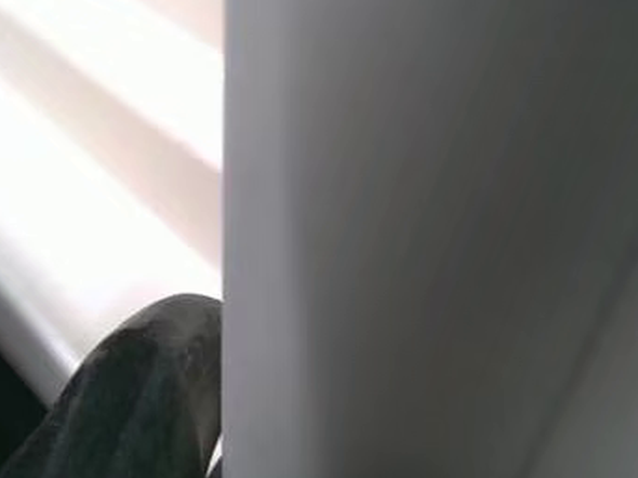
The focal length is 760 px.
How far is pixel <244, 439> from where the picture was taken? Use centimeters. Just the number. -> 6.4
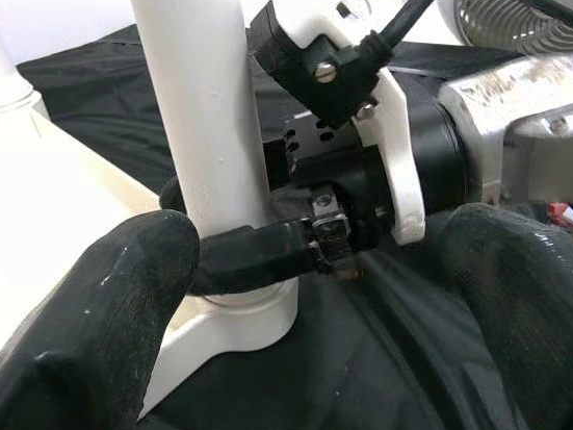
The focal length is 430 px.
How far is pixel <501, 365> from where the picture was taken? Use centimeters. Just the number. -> 7.8
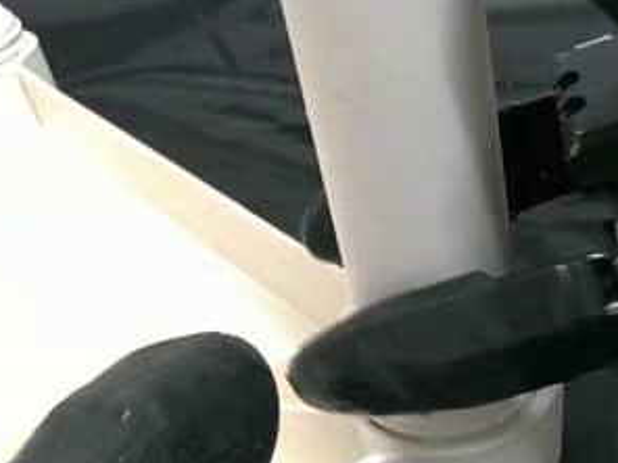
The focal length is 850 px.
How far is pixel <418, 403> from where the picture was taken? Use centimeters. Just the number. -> 14.8
